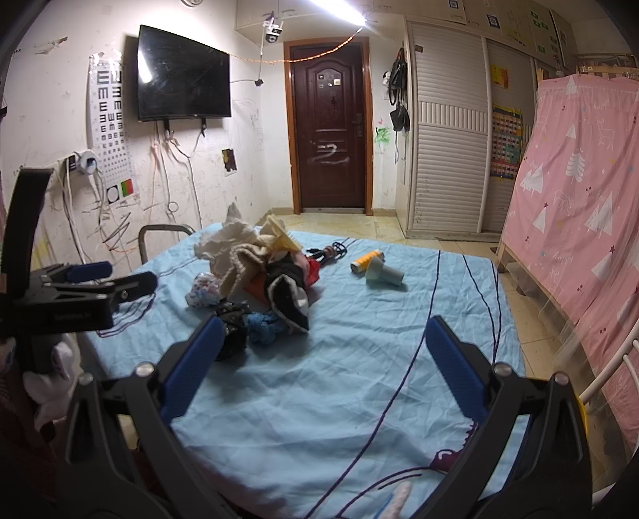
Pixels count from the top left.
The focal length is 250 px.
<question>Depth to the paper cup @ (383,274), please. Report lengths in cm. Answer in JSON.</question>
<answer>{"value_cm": 31.1}</answer>
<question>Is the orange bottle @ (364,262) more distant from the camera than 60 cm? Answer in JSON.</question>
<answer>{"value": false}</answer>
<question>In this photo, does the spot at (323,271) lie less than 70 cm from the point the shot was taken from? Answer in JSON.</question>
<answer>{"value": true}</answer>
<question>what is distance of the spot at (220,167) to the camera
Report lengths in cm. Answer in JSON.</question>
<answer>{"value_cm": 170.9}</answer>
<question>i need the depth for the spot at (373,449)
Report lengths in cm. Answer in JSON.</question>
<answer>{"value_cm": 12.7}</answer>
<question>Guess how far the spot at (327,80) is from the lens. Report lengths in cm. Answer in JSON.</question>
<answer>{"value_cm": 221.0}</answer>
